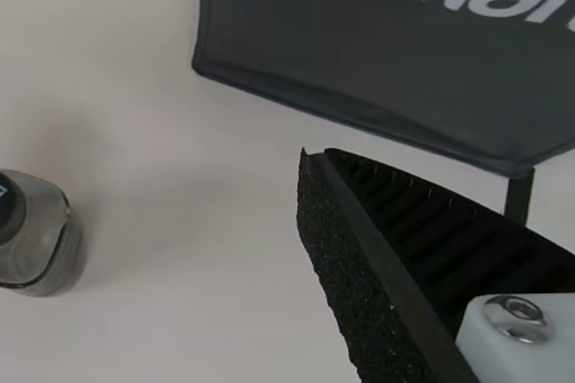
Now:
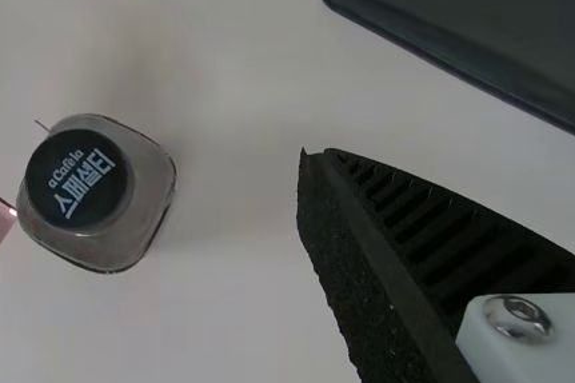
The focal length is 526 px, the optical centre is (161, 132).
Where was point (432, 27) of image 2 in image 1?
[276, 76]
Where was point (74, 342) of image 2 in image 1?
out of view
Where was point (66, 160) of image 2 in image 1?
out of view
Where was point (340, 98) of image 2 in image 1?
[219, 143]
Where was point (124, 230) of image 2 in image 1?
[26, 245]
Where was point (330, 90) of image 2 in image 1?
[210, 138]
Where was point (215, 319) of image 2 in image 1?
[138, 342]
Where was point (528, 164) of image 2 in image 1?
hidden
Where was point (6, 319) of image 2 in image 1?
out of view
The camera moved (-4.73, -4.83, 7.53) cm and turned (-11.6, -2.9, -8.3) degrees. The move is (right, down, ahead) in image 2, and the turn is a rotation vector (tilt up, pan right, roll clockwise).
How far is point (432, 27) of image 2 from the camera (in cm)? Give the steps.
Same point in image 1: (276, 76)
Lens distortion: small
Corrected for the turn = (276, 76) rotated by (11.6, 2.9, 8.3) degrees = (325, -16)
Disparity in x = 325 - 432 = -107 px
Pixels from centre = 325 - 161 = 164 px
Depth = (focal length * move right - pixels from centre * move ahead) / disparity = (526 * (-4.73) - 164 * 7.53) / (-107) = (-2487.98 - 1234.92) / (-107) = -3722.9 / (-107) = 34.8 cm
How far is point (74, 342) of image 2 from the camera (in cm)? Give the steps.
Same point in image 1: out of view, so can't triangulate
Depth ≈ 33.6 cm
